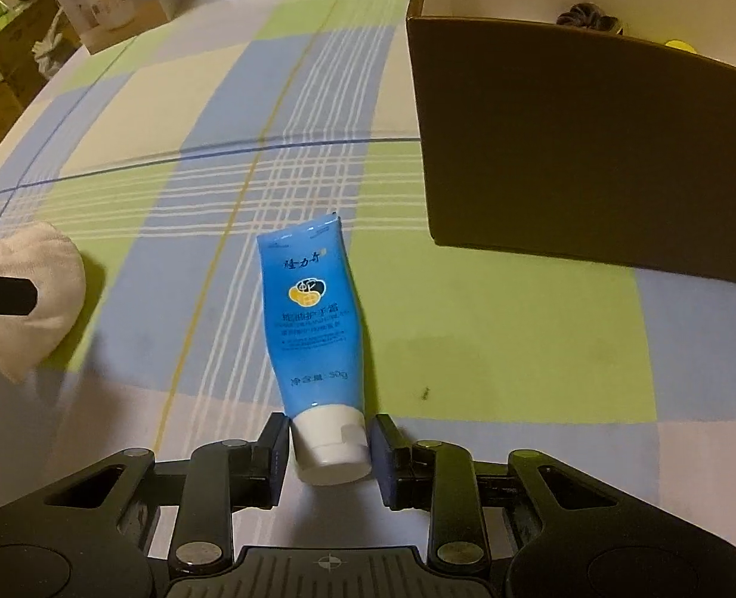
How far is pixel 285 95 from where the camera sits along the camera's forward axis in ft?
1.044

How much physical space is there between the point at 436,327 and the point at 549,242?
0.068m

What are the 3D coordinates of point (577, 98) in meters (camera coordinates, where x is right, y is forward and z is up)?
(0.073, 0.130, 0.069)

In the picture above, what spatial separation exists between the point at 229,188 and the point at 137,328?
10.6cm

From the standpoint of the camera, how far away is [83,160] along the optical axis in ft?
1.093

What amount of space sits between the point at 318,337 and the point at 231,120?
230 millimetres

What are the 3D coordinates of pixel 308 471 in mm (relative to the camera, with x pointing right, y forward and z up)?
(-18, 130, -53)

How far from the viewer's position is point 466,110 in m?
0.149

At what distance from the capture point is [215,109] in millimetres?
326

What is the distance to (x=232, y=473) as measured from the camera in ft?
0.291

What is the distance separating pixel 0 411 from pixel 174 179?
0.661ft

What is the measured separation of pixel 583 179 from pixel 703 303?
0.326 feet

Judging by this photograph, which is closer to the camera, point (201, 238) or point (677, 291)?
point (677, 291)

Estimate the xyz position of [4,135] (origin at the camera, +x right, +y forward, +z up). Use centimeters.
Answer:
(-101.5, 89.5, 49.0)

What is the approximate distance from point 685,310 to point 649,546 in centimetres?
17.5

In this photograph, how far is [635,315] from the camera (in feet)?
0.608

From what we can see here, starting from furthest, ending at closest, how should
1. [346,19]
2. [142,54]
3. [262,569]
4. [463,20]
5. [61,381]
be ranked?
[142,54] → [346,19] → [61,381] → [463,20] → [262,569]

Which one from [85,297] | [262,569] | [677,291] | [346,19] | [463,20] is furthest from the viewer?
[346,19]

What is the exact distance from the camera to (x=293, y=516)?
0.162 metres

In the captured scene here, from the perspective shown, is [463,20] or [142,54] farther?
[142,54]

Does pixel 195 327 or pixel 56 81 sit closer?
pixel 195 327

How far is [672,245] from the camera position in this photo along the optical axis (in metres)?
0.177

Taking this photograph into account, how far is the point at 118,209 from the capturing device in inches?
11.13
